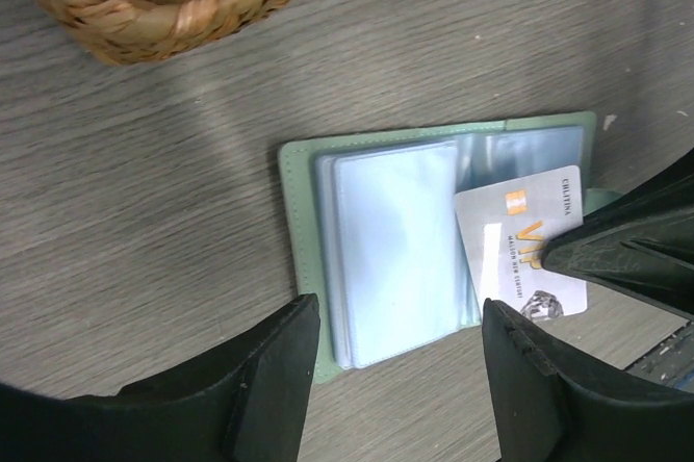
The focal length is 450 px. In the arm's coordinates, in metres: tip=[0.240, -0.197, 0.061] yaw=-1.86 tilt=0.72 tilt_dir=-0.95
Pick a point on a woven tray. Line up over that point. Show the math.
Woven tray: pixel (132, 31)
Going straight down, the gripper lands at: (352, 269)
Offset right in the image ~ -0.064 m
Offset up in the image ~ 0.077 m
Image right, in the arm's axes = (cos(yaw), sin(yaw)) = (cos(-1.86), sin(-1.86)) = (-0.285, -0.958)
Image up, in the arm's axes = (-sin(yaw), cos(yaw)) = (0.958, -0.285)
Move = offset right * image right + offset up * image up = -0.064 * (-0.285, -0.958) + 0.077 * (0.958, -0.285) = (0.092, 0.039) m
Goal = tip + move = (0.240, -0.197) + (0.092, 0.039) = (0.332, -0.158) m
Length of the move = sqrt(0.092**2 + 0.039**2) = 0.100 m
Lined up before moving (within 0.02 m)? 0.100 >= 0.02, so no
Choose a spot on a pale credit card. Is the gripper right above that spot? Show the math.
Pale credit card: pixel (515, 212)
Going straight down, the gripper lands at: (352, 269)
Offset right in the image ~ 0.075 m
Offset up in the image ~ 0.017 m
Image right, in the arm's axes = (cos(yaw), sin(yaw)) = (cos(-1.86), sin(-1.86)) = (-0.285, -0.958)
Image up, in the arm's axes = (-sin(yaw), cos(yaw)) = (0.958, -0.285)
Move = offset right * image right + offset up * image up = 0.075 * (-0.285, -0.958) + 0.017 * (0.958, -0.285) = (-0.005, -0.077) m
Goal = tip + move = (0.240, -0.197) + (-0.005, -0.077) = (0.235, -0.274) m
Length of the move = sqrt((-0.005)**2 + (-0.077)**2) = 0.077 m
Lined up (within 0.02 m)? 0.077 >= 0.02, so no
